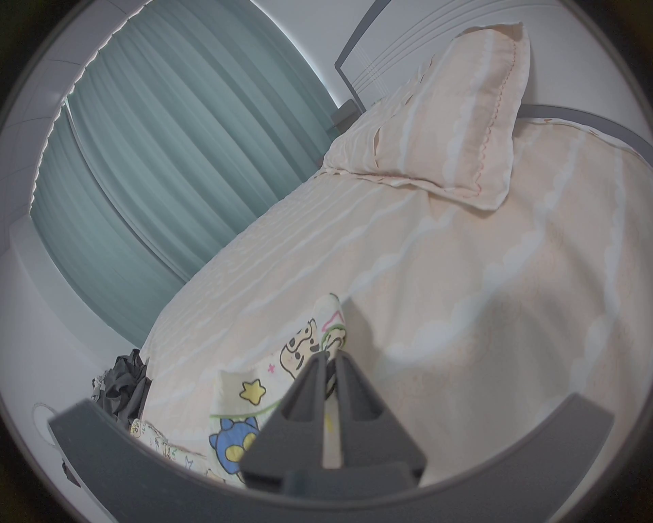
**Question:** please estimate depth for the spot at pixel (190,360)
**Answer:** Its depth is about 0.232 m.

**Question:** Which has the larger distance to the camera, the spot at pixel (402,272) or the spot at pixel (285,191)?
**Answer:** That would be the spot at pixel (285,191).

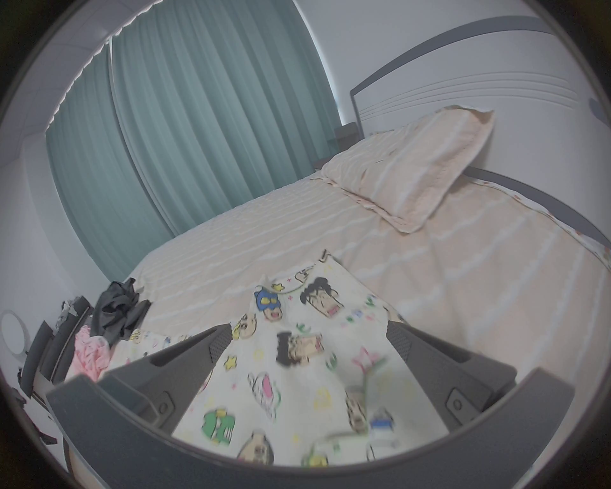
**Question:** please estimate depth for the spot at pixel (261,152)
**Answer:** Its depth is about 1.175 m.

**Question:** Which has the larger distance to the camera, the spot at pixel (416,223) or the spot at pixel (165,267)?
**Answer:** That would be the spot at pixel (165,267).

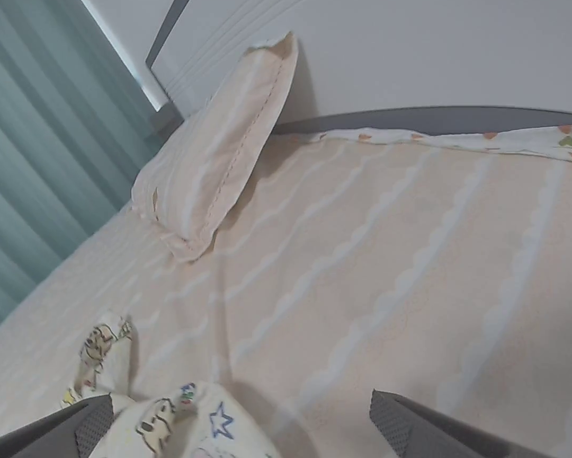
**Question:** please estimate depth for the spot at pixel (392,166)
**Answer:** Its depth is about 0.357 m.

**Question:** Which has the larger distance to the camera, the spot at pixel (84,49) or the spot at pixel (9,112)?
**Answer:** That would be the spot at pixel (84,49).

